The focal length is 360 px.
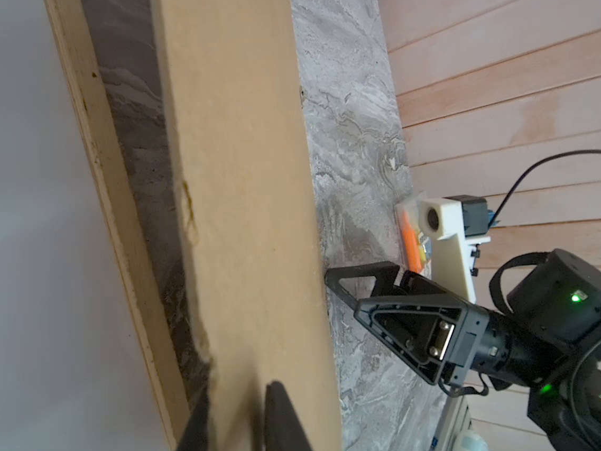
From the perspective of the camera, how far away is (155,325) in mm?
194

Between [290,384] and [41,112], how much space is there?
164 mm

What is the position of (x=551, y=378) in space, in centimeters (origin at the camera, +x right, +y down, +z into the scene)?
(20.1, 11.6, 34.1)

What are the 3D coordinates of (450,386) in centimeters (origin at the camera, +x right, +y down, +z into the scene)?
(11.9, 12.2, 32.6)

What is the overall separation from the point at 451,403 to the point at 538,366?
1.237 ft

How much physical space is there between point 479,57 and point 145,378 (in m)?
0.63

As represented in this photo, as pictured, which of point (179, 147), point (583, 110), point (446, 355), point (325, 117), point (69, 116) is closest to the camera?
point (179, 147)

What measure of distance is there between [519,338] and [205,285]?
356mm

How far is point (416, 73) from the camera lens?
0.64 m

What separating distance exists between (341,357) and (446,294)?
0.13m

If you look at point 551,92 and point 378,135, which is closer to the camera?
point 378,135

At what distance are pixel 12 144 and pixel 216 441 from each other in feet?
0.52

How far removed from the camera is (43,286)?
153 mm

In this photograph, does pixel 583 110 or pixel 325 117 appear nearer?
pixel 325 117

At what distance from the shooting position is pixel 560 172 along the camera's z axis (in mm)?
596

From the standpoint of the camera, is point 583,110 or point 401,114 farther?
point 401,114

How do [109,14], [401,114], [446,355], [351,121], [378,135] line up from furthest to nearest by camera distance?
[401,114], [378,135], [351,121], [446,355], [109,14]

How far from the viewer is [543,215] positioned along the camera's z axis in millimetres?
622

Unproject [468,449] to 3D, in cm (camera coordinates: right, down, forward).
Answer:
(26.2, 33.3, 65.0)

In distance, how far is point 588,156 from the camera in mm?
575

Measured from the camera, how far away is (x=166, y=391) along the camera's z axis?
0.20m

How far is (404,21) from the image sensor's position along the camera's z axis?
24.53 inches

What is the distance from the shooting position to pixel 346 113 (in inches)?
17.55
